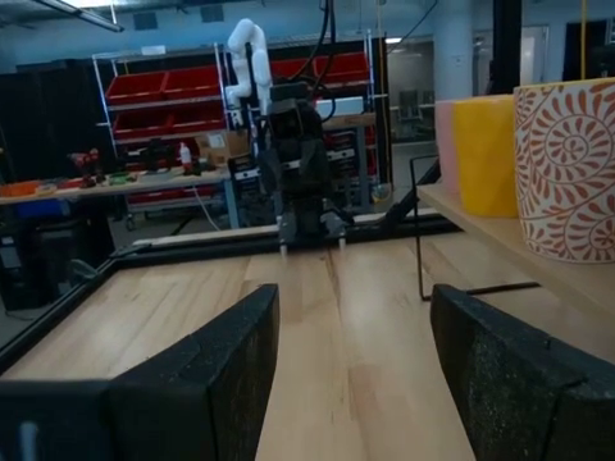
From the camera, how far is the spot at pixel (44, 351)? About 515mm.
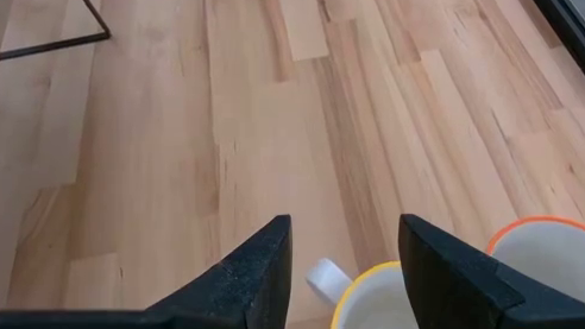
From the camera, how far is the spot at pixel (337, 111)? About 394mm.
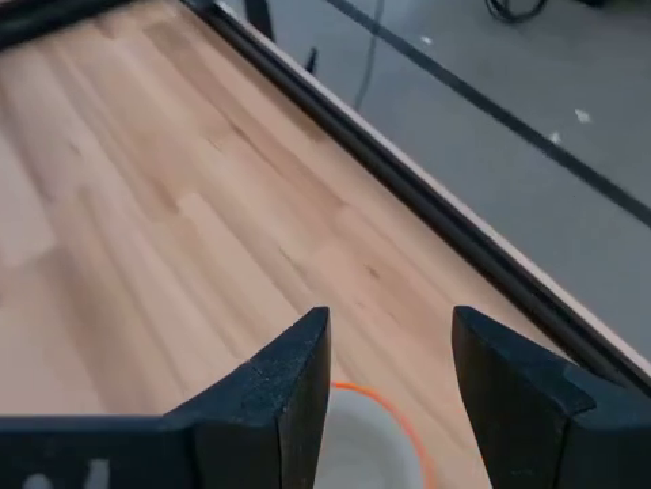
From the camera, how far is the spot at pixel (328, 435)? About 197mm.
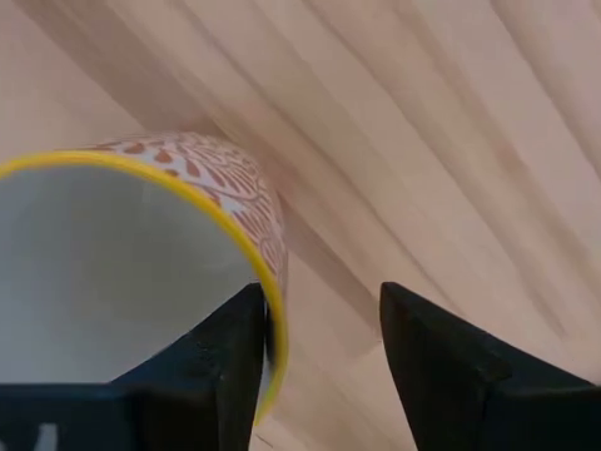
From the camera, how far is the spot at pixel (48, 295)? About 125mm.
